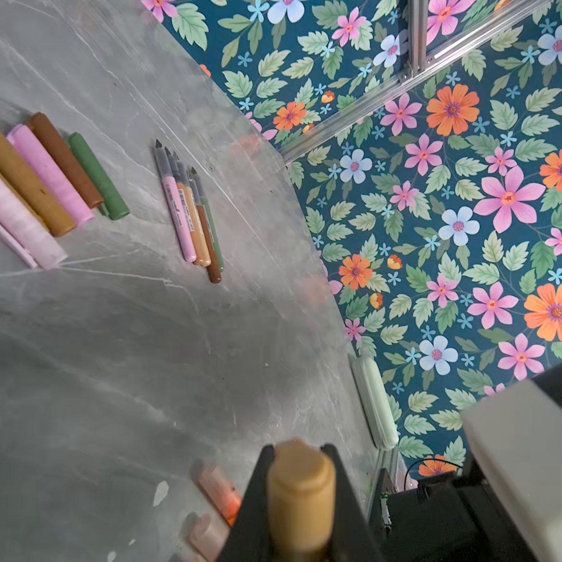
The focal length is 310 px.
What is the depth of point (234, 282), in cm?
36.0
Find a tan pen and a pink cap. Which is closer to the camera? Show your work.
Tan pen: at (203, 258), depth ~ 30.4 cm
Pink cap: at (22, 137), depth ~ 17.9 cm
Depths: 17.9 < 30.4
Answer: pink cap
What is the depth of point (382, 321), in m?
0.819
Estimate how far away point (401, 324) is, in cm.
80.3
